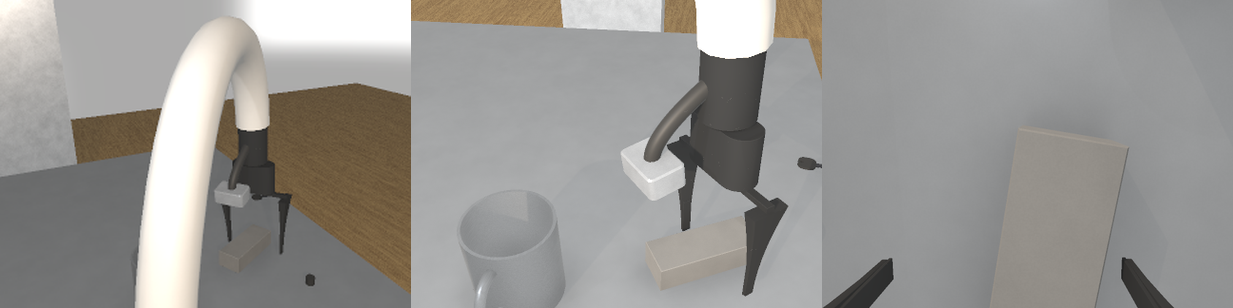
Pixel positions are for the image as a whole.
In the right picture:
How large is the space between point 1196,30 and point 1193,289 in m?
0.124

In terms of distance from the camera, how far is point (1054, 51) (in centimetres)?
13.7

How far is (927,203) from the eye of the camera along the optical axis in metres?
0.150

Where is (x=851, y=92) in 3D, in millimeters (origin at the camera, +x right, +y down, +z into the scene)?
(-83, -29, 144)

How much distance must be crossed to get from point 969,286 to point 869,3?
0.468 ft

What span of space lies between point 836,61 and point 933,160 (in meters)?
0.063

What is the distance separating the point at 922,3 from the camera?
0.450 ft

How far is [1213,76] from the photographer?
0.135 metres

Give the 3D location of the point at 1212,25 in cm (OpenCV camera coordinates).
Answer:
(8.2, -5.7, 13.2)

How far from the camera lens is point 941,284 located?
0.155 meters

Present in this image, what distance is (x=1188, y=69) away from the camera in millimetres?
135

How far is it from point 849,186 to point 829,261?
41 mm

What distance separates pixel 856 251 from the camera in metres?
0.155

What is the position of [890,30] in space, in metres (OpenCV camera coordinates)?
(-0.063, -0.056, 0.140)

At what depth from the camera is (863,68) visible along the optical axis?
0.467ft

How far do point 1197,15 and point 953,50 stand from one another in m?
0.110

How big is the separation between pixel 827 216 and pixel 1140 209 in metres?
0.154

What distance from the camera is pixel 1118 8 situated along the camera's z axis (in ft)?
0.437
